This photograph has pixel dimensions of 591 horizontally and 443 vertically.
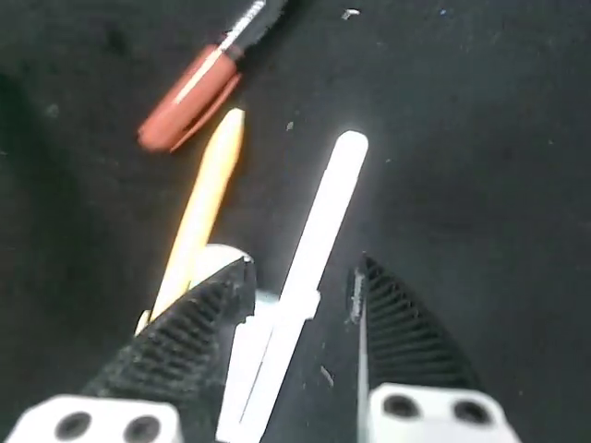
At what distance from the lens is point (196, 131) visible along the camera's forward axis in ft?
0.51

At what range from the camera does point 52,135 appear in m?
0.16

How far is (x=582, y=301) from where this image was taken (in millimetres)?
172

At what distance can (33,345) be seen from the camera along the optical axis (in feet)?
0.58

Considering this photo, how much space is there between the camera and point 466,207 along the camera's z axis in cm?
16.3

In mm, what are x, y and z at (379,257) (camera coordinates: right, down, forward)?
(36, 16, 167)

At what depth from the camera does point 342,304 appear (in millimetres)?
171

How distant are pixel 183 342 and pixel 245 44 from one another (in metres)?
0.10

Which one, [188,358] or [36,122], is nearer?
[188,358]

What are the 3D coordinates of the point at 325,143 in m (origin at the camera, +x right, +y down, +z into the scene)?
(0.013, -0.028, 0.157)

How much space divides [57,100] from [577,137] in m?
0.19

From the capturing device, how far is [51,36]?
0.489ft

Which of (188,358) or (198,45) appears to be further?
(198,45)

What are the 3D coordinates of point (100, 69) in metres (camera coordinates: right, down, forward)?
(-0.068, -0.053, 0.152)

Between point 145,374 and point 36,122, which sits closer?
point 145,374

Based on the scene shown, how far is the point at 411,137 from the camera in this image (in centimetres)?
15.7

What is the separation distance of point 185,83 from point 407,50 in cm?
8.0

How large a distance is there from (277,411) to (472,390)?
0.12 metres

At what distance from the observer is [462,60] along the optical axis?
151mm

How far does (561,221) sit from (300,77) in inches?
4.56
